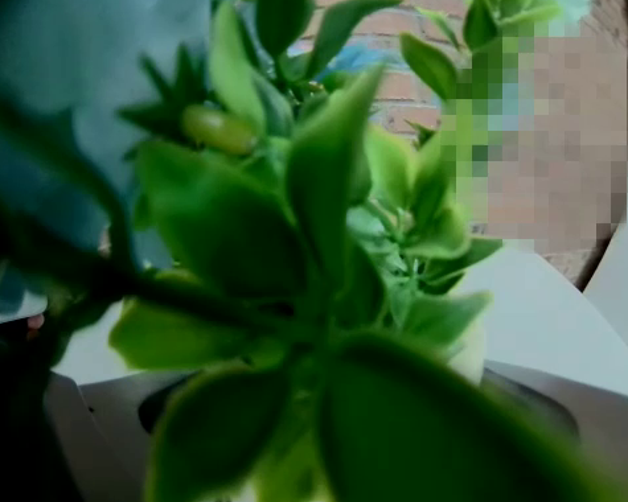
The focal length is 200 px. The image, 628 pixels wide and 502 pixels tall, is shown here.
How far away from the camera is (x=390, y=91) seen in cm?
27.2

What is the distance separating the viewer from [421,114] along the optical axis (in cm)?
28.2

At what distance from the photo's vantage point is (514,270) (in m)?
0.246

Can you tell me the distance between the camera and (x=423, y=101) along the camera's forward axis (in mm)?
269

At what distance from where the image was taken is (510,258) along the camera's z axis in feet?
0.895

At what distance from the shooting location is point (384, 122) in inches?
11.83

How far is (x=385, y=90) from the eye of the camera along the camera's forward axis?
273mm

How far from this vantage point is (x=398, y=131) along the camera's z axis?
0.304 meters
